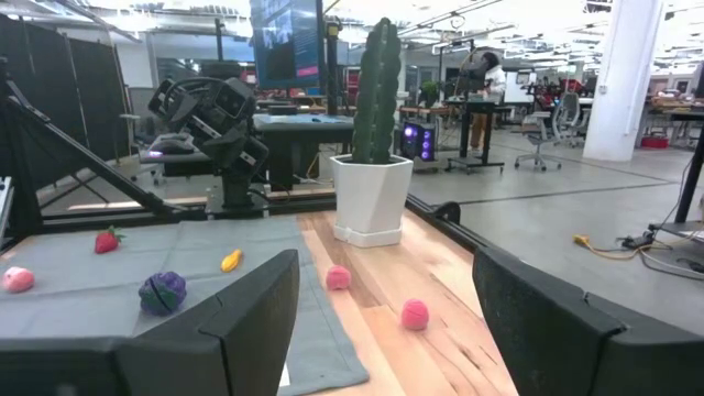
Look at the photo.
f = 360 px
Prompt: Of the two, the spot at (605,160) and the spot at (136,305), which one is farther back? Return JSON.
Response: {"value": "spot at (605,160)"}

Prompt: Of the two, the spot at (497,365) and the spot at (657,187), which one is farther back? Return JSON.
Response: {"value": "spot at (657,187)"}

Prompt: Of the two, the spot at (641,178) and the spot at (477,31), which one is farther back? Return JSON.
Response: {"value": "spot at (477,31)"}

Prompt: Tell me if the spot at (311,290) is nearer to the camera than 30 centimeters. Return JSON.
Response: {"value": false}

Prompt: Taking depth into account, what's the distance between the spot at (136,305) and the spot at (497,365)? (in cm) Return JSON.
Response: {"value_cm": 41}

